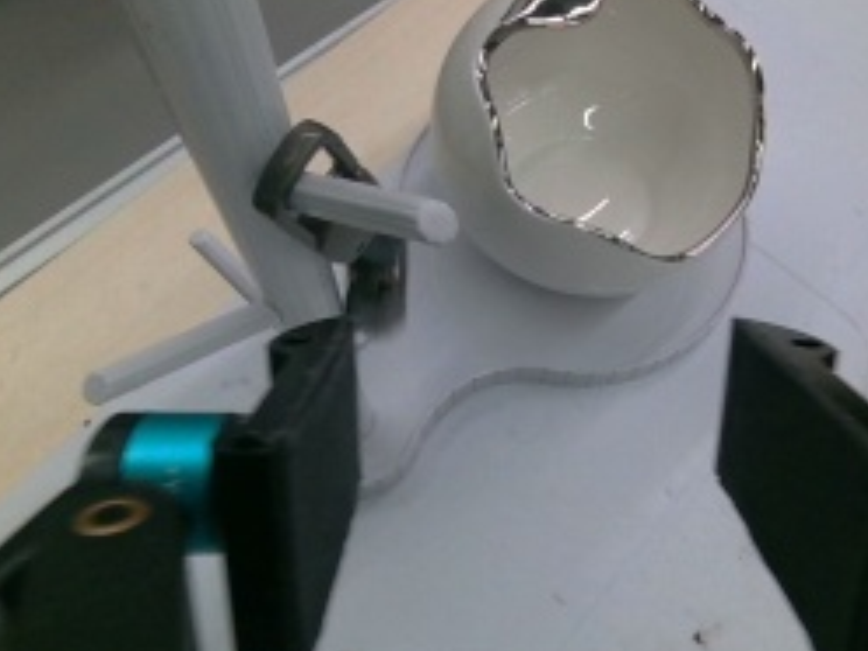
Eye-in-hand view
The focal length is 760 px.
The white bowl seen at (x=600, y=78): how wide, in cm? Leave out the unit. -> 13.7
what depth is the white bowl seen at (x=600, y=78) at
Measure in cm. Leave out the unit. -> 33.6
